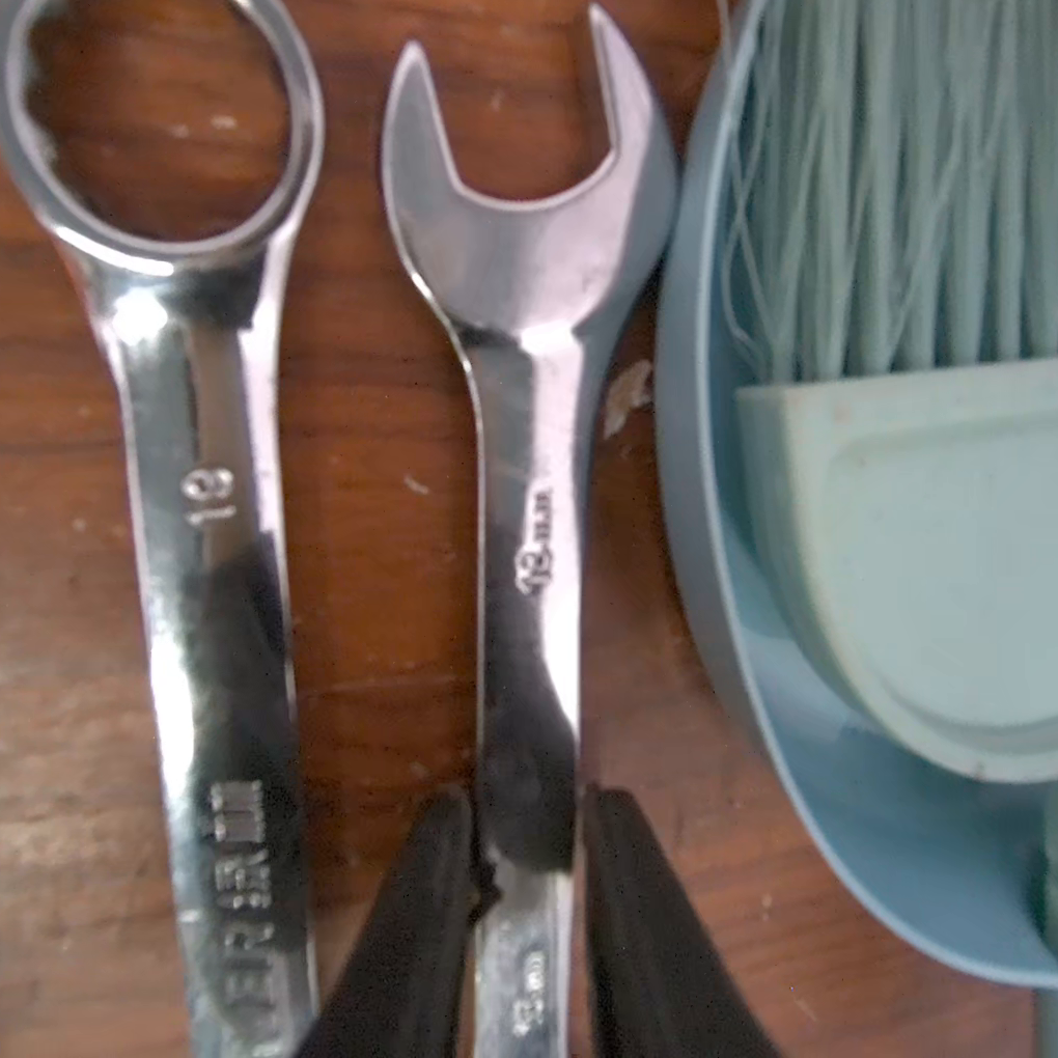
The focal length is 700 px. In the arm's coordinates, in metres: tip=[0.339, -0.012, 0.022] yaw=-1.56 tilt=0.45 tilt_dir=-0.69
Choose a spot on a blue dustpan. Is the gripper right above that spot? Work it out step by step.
Blue dustpan: pixel (696, 479)
Where the gripper would land: (486, 834)
Offset right in the picture: about 0.022 m
Offset up in the picture: about 0.047 m
Picture right, in the arm's axes = (cos(yaw), sin(yaw)) = (cos(-1.56), sin(-1.56)) = (0.011, -1.000)
Picture up, in the arm's axes = (-sin(yaw), cos(yaw)) = (1.000, 0.011)
Move = offset right * picture right + offset up * picture up = 0.022 * (0.011, -1.000) + 0.047 * (1.000, 0.011) = (0.047, -0.021) m
Goal = tip + move = (0.339, -0.012) + (0.047, -0.021) = (0.386, -0.033) m
Length of the move = sqrt(0.047^2 + (-0.021)^2) = 0.051 m
Lined up (within 0.02 m)? 0.051 >= 0.02, so no
